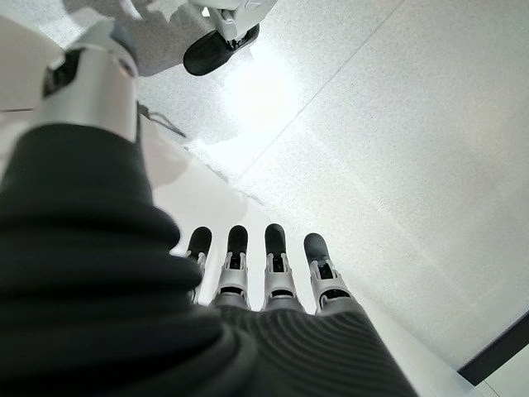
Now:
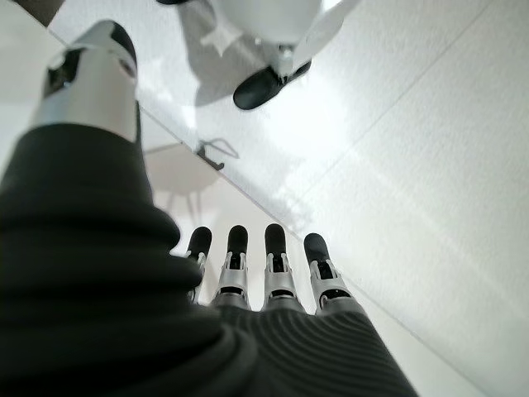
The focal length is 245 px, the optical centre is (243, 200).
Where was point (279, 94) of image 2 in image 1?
[230, 60]
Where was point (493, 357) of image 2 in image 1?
[409, 297]
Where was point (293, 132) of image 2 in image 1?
[243, 100]
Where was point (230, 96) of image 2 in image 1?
[180, 59]
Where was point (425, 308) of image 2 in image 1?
[355, 258]
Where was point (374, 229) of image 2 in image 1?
[315, 192]
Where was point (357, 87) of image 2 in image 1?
[301, 58]
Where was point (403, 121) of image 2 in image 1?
[340, 93]
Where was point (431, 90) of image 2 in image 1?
[363, 66]
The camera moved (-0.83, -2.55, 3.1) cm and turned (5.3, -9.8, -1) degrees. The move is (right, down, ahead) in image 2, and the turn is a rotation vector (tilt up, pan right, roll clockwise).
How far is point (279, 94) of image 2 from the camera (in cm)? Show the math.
Match in image 1: (230, 60)
Lens distortion: small
With the camera's turn undone = (230, 60) rotated by (-5.3, 9.8, 1) degrees = (274, 88)
Parallax in y = 88 - 94 = -6 px, too small to triangulate
Estimated depth: about 50.0 cm
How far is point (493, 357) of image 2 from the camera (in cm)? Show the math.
Match in image 1: (409, 297)
Lens distortion: too large to triangulate
Estimated depth: about 61.8 cm
